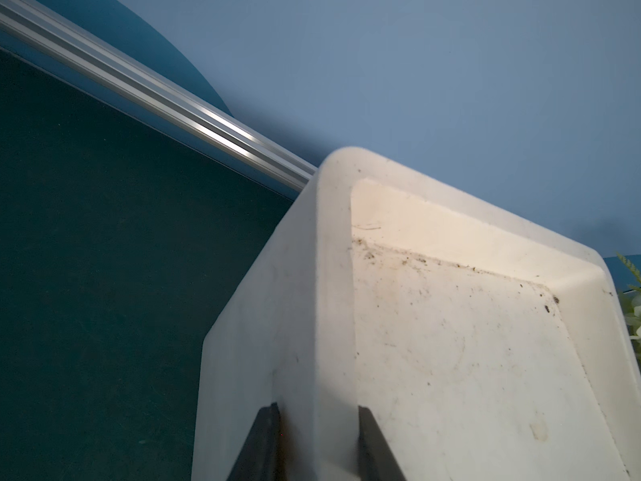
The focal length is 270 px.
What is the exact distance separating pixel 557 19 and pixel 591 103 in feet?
0.35

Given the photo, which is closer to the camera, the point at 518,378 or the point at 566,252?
the point at 518,378

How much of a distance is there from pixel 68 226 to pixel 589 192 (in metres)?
0.67

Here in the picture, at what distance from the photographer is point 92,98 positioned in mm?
359

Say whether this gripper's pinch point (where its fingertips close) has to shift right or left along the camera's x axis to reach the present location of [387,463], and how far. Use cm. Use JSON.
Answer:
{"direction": "right", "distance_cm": 1.8}

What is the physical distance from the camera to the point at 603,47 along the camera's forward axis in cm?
26.9

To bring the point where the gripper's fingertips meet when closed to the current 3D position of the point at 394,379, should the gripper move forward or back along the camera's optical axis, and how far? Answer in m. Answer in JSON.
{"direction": "forward", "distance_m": 0.039}

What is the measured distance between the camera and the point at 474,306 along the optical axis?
6.90 inches

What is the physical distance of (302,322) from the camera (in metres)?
0.09

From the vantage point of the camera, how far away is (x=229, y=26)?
29.9cm

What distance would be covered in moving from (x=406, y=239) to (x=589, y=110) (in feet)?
1.06

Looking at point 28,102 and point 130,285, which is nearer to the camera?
point 130,285

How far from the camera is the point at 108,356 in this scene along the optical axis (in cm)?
25.2

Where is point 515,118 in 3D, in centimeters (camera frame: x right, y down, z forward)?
(23.1, -13.4, 33.3)

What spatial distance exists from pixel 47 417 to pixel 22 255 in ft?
0.47

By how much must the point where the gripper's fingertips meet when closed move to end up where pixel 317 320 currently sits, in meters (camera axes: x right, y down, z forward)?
(0.000, -0.032, -0.006)

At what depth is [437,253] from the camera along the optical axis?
17.1 centimetres

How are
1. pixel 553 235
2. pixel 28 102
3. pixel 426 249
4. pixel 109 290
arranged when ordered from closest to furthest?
pixel 426 249 < pixel 553 235 < pixel 109 290 < pixel 28 102

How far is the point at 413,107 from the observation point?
1.115 feet

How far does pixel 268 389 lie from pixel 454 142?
37.4 cm

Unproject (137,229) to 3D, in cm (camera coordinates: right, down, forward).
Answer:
(-21.6, -1.1, 31.6)

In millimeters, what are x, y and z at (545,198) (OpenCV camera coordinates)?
(339, -58, 417)

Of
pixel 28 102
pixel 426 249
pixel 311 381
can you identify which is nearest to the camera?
pixel 311 381

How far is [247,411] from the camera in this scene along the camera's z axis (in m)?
0.12

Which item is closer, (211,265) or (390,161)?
(390,161)

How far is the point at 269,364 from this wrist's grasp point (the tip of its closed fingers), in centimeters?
2.7

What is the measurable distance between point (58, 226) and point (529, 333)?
0.44 metres
